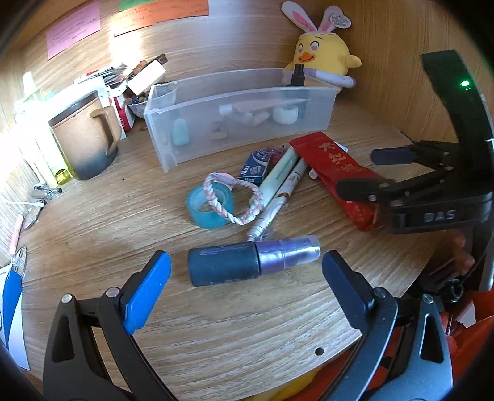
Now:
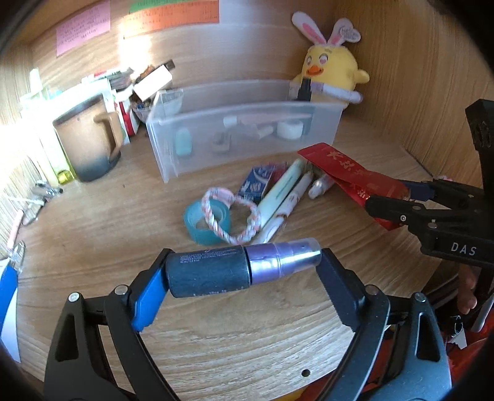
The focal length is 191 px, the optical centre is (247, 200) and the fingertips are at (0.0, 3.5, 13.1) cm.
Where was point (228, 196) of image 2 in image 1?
[229, 179]
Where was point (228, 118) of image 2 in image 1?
[223, 106]
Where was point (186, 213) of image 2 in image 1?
[189, 198]
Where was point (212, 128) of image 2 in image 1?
[208, 117]
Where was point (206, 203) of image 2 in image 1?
[208, 187]
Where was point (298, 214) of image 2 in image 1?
[300, 193]
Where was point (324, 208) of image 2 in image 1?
[325, 188]
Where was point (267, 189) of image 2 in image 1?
[267, 171]
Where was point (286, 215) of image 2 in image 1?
[287, 194]
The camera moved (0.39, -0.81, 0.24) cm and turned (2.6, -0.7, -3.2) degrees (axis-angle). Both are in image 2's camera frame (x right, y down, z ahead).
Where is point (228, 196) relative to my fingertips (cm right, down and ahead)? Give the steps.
Match in image 1: (229, 179)
Lens distortion: small
Corrected for the turn = (229, 179) rotated by (-2.6, 0.7, 3.2) degrees = (232, 187)
Shift in y = 187 - 196 = -9 px, too small to triangulate
Estimated depth ≈ 17.7 cm
Right of the camera = (x - centre x) × depth / focal length = (228 - 247) × 17.7 / 191 = -1.8 cm
Down from the camera = (y - centre y) × depth / focal length = (196 - 200) × 17.7 / 191 = -0.4 cm
Offset = (right, down, depth) - fingertips = (-1.8, -0.4, 17.7) - (0.0, 3.5, 13.1) = (-1.8, -3.9, 4.6) cm
Between the fingers? no
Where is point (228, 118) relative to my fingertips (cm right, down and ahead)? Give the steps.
Match in image 1: (223, 106)
Lens distortion: small
Corrected for the turn = (223, 106) rotated by (-2.6, 0.7, 3.2) degrees = (231, 116)
Shift in x = 231 - 228 = 3 px, too small to triangulate
Estimated depth ≈ 18.7 cm
Right of the camera ≈ -2.0 cm
Down from the camera ≈ -8.6 cm
Offset = (right, down, depth) - fingertips = (-2.0, -8.6, 18.7) - (0.0, 3.5, 13.1) = (-2.0, -12.1, 5.6) cm
Between the fingers? no
